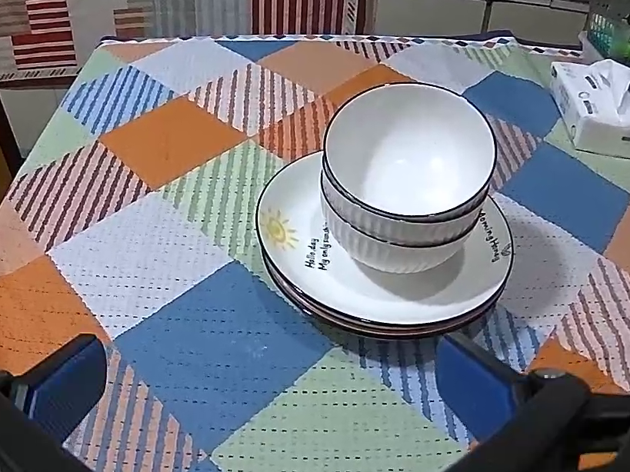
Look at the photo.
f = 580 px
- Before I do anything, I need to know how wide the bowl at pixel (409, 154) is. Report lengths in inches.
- 4.6 inches
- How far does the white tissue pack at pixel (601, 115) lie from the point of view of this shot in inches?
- 22.2 inches
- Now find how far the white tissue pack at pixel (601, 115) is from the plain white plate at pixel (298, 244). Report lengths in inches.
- 15.6 inches
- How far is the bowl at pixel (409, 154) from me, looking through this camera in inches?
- 15.9 inches
